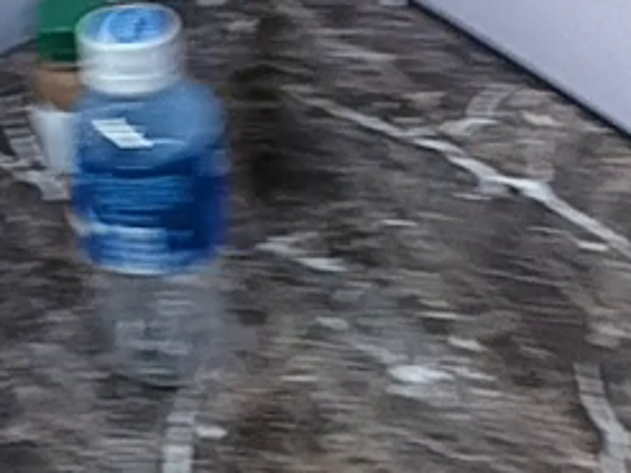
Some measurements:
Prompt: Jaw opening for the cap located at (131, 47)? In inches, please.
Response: 1.5 in

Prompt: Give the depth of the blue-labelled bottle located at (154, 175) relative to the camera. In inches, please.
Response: 13.3 in

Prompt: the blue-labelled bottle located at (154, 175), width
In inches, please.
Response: 2.5 in

